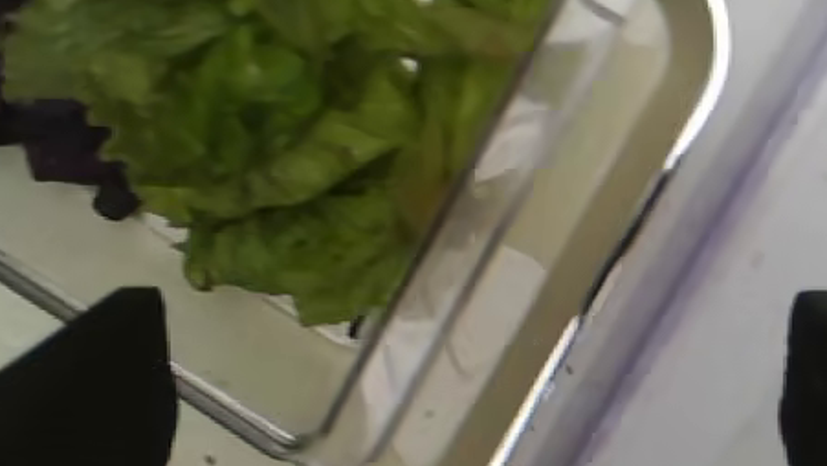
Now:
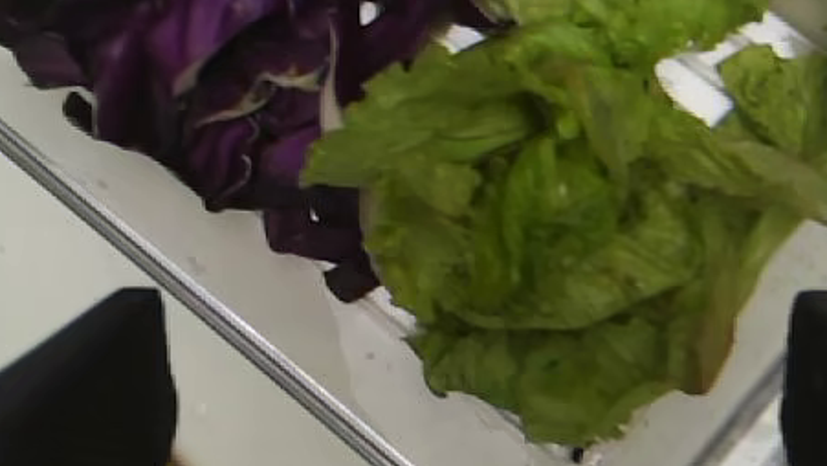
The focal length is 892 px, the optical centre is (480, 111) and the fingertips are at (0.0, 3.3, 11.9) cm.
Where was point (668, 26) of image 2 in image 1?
out of view
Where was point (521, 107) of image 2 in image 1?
[219, 1]
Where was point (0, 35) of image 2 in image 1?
out of view
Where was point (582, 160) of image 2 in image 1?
[283, 43]
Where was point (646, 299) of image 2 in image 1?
[366, 166]
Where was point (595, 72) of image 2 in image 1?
out of view
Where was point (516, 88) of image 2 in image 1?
out of view
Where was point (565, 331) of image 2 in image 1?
[295, 206]
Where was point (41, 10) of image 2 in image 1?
out of view
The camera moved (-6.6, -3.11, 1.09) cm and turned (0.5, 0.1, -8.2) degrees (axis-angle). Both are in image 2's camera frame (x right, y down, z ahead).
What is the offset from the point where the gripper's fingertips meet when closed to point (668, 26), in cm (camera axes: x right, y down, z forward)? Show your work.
Same point in image 1: out of view, so can't triangulate
Depth by eye ≈ 20.7 cm
Right of the camera = (x - centre x) * depth / focal length = (668 - 480) * 20.7 / 892 = 4.4 cm
Down from the camera = (y - centre y) * depth / focal length = (26 - 111) * 20.7 / 892 = -2.0 cm
Offset = (right, down, depth) - fingertips = (4.4, -2.0, 20.7) - (0.0, 3.3, 11.9) = (4.4, -5.3, 8.8) cm
Between the fingers? no
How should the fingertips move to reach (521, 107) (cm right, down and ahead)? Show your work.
Same point in image 1: (219, 1)
Lens distortion: small
With the camera's turn undone = (219, 1) rotated by (-0.5, -0.1, 8.2) degrees = (235, -27)
Shift in x = 235 - 521 = -286 px
Pixels from centre = 235 - 480 = -245 px
Depth = (focal length * move right - pixels from centre * move ahead) / shift = (892 * (-6.6) - (-245) * 1.09) / (-286) = (-5887.2 - (-267.05)) / (-286) = -5620.15 / (-286) = 19.7 cm
Right of the camera = (x - centre x) * depth / focal length = (521 - 480) * 19.7 / 892 = 0.9 cm
Down from the camera = (y - centre y) * depth / focal length = (107 - 111) * 19.7 / 892 = -0.1 cm
Offset = (right, down, depth) - fingertips = (0.9, -0.1, 19.7) - (0.0, 3.3, 11.9) = (0.9, -3.4, 7.8) cm
Between the fingers? no
